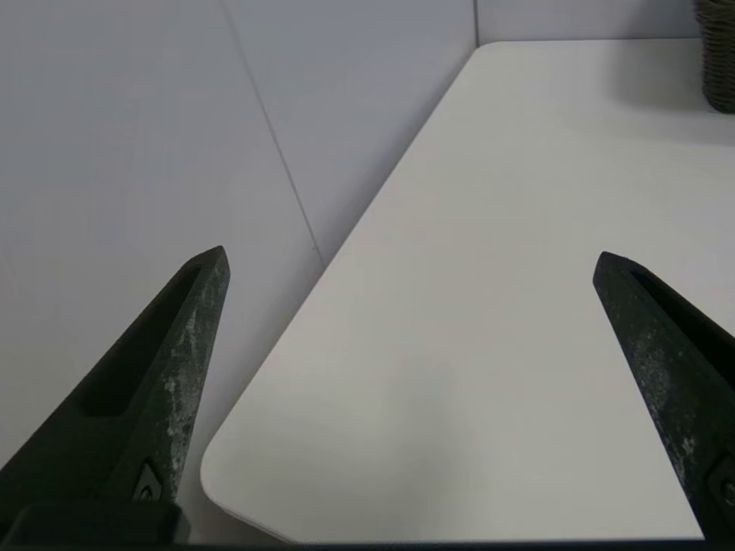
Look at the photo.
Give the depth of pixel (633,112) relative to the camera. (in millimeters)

About 453 millimeters

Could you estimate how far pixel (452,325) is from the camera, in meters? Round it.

About 0.33 meters

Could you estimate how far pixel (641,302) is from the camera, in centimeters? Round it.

About 10 centimeters

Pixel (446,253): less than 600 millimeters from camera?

Yes

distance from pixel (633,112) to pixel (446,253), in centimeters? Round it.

About 24 centimeters

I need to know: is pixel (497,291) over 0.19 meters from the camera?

Yes

